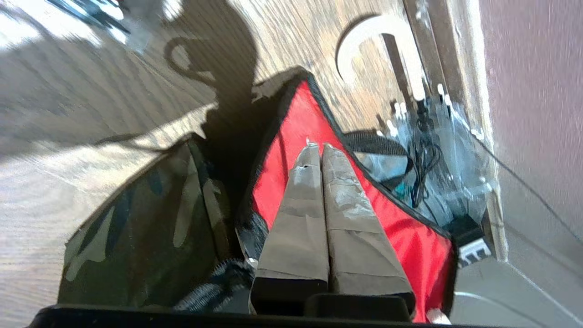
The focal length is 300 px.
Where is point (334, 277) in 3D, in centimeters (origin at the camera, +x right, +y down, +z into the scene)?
(1.0, 2.7, 7.2)

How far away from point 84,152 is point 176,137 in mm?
85

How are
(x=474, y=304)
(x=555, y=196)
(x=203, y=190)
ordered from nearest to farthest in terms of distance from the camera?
(x=203, y=190), (x=555, y=196), (x=474, y=304)

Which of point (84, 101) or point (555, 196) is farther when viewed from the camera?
point (555, 196)

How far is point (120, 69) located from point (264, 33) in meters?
0.13

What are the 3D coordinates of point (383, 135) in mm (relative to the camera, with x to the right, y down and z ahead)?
(122, -42, 395)

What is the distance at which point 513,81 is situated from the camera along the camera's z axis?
0.948ft

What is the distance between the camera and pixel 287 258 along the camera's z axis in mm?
75

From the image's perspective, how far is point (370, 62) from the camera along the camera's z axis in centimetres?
33.8

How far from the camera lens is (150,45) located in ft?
0.83

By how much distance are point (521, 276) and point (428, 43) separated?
607 millimetres

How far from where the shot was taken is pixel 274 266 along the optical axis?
73 mm

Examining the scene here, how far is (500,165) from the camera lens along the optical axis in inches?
16.14

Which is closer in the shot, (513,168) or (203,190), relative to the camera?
(203,190)

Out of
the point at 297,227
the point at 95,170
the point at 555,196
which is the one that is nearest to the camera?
the point at 297,227

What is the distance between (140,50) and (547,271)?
0.73m

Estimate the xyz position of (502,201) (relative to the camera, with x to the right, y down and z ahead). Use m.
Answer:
(0.350, 0.057, 0.489)

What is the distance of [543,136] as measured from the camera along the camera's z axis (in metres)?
0.31

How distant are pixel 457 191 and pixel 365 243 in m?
0.47

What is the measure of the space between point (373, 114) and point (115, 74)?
28.7cm

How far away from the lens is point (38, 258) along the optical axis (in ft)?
1.06

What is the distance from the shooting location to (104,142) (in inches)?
11.14
